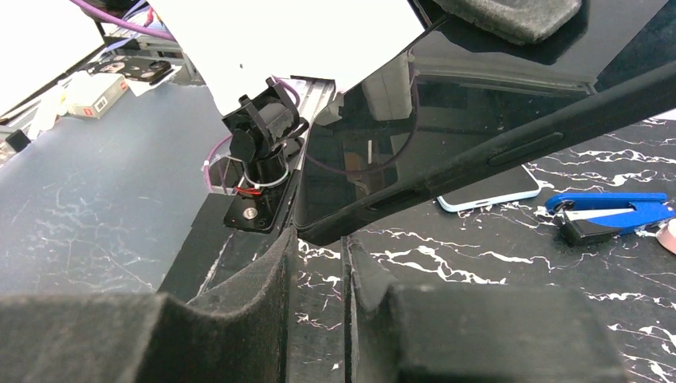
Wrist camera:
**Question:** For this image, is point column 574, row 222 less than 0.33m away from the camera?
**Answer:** nope

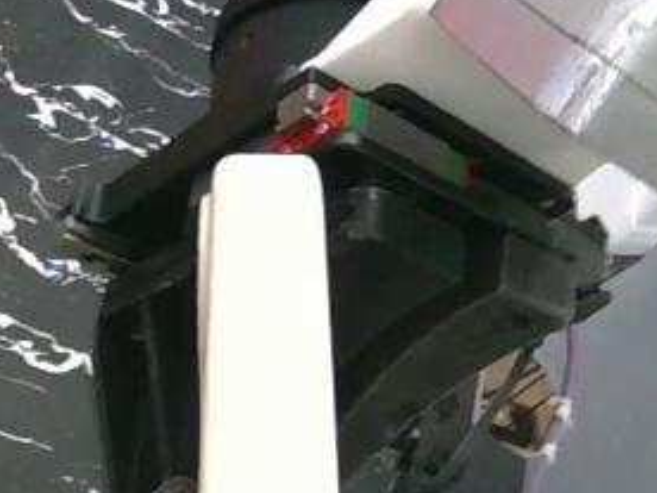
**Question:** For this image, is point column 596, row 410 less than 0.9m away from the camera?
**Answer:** yep

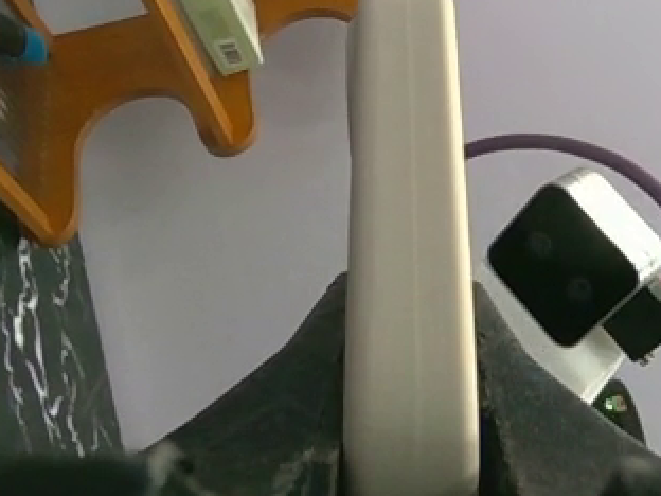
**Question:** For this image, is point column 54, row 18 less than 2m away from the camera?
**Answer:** yep

